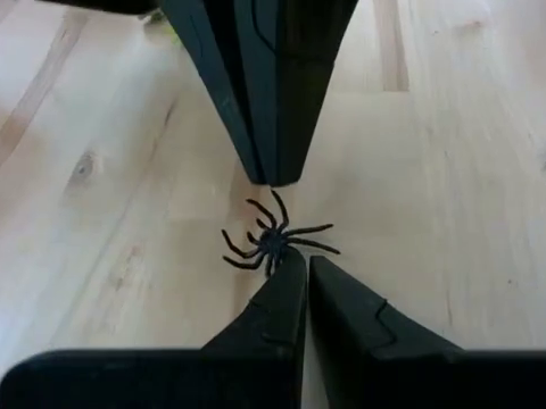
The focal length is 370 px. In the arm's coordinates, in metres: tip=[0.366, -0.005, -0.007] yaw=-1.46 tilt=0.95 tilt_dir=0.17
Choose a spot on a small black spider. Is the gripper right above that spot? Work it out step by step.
Small black spider: pixel (273, 238)
Where the gripper would land: (308, 274)
Gap right in the image ≈ -0.011 m
Gap up in the image ≈ 0.013 m
Image right, in the arm's axes = (cos(yaw), sin(yaw)) = (cos(-1.46), sin(-1.46)) = (0.111, -0.994)
Image up, in the arm's axes = (-sin(yaw), cos(yaw)) = (0.994, 0.111)
Move = gap right * image right + gap up * image up = -0.011 * (0.111, -0.994) + 0.013 * (0.994, 0.111) = (0.012, 0.012) m
Target = tip + move = (0.366, -0.005) + (0.012, 0.012) = (0.378, 0.007) m
Length of the move = sqrt(0.012^2 + 0.012^2) = 0.017 m
Lined up (within 0.02 m)? 0.017 < 0.02, so yes
